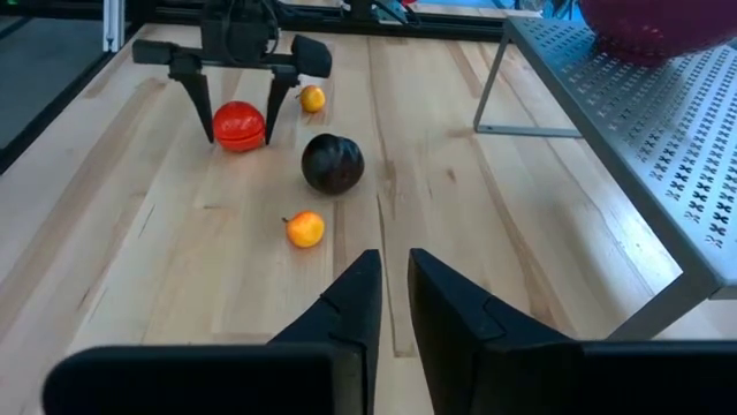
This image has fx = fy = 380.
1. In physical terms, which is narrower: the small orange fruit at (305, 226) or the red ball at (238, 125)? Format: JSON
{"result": "small orange fruit"}
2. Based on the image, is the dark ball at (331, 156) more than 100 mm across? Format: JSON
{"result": false}
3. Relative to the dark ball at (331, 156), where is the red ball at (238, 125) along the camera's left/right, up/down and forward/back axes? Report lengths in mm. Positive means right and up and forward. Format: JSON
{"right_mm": -99, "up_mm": 38, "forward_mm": 42}
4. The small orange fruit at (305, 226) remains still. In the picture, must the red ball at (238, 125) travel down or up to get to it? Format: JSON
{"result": "down"}
